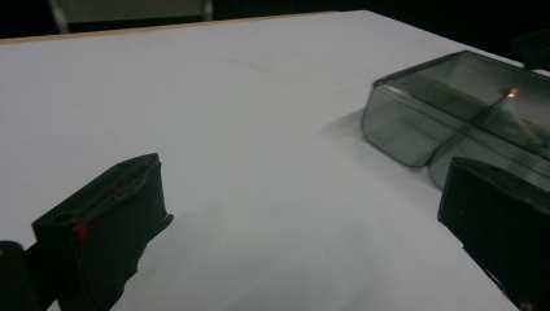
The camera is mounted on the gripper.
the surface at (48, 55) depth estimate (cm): 28
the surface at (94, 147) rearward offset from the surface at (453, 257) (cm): 3
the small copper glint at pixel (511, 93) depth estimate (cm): 29
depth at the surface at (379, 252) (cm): 15
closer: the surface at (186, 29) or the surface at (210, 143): surface at (210, 143)
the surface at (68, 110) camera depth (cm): 21
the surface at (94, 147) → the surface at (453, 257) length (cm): 23
